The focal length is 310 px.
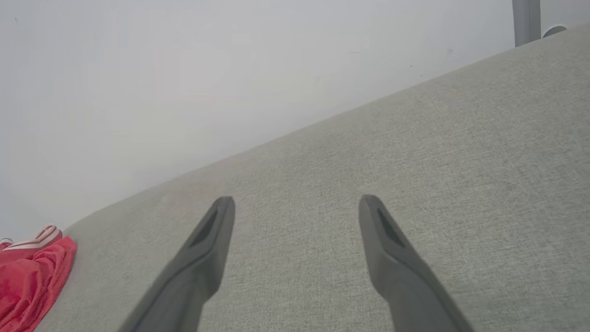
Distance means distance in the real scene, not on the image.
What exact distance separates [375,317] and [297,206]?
0.429 feet

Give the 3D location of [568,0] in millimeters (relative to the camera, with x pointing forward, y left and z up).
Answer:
(510, -475, 288)

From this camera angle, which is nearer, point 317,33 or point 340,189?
point 340,189

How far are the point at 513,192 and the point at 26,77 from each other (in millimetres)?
817

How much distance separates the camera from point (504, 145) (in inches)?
9.89

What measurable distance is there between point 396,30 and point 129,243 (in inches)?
20.81

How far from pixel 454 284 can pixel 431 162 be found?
0.11 m

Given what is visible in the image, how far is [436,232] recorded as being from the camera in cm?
22.3

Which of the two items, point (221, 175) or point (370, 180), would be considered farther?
point (221, 175)

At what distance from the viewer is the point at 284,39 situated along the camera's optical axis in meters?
0.53

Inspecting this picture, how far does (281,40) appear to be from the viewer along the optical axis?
531 mm

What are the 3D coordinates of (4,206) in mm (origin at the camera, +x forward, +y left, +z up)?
(857, 840, -119)

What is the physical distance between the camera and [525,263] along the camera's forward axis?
18.4 cm

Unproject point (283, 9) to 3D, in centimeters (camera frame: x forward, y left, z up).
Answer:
(50.0, 1.9, 26.1)

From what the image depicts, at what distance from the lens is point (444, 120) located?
0.31 meters

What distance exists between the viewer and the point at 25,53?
1.836 ft

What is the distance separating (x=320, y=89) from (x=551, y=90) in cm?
36.6

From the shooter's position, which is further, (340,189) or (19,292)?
(19,292)

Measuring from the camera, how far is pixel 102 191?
0.79 metres

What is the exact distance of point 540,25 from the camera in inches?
20.88

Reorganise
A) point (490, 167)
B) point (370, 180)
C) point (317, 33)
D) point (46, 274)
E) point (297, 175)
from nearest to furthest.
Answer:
1. point (490, 167)
2. point (370, 180)
3. point (297, 175)
4. point (46, 274)
5. point (317, 33)

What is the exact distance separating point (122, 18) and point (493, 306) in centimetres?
63.2

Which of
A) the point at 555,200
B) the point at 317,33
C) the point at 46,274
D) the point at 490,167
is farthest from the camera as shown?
the point at 317,33
